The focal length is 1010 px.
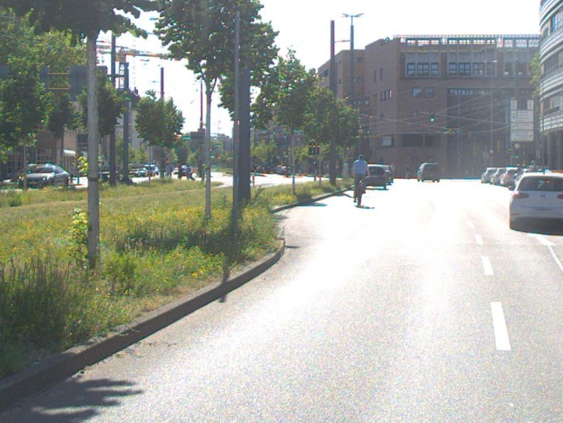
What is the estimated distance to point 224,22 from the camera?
22.0 meters

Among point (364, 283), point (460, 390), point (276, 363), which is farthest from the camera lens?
point (364, 283)

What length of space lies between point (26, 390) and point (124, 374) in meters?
0.92

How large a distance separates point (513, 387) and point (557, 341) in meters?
1.91

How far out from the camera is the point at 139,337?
844cm

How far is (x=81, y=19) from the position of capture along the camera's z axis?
35.7ft

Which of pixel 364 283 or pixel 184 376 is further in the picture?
pixel 364 283

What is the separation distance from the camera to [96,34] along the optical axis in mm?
10725

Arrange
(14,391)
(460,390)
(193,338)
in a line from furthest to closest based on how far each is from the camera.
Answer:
(193,338)
(460,390)
(14,391)

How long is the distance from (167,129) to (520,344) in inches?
2449

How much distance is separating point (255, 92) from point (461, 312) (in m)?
24.6

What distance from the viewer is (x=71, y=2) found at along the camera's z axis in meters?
10.8

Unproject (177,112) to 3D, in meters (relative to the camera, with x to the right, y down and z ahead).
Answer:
(-8.08, -7.37, 80.10)

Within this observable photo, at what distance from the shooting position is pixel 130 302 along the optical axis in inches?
349

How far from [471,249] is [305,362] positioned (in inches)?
443

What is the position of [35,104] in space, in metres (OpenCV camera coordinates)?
(-11.21, -4.70, 47.27)

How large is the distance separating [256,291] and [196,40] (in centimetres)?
1109

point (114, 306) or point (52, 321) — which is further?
point (114, 306)

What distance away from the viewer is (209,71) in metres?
22.6

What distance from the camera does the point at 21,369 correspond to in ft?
22.1

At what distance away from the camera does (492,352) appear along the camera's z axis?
8108 millimetres

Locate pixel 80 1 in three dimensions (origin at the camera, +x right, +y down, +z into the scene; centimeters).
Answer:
(-206, -205, 1049)
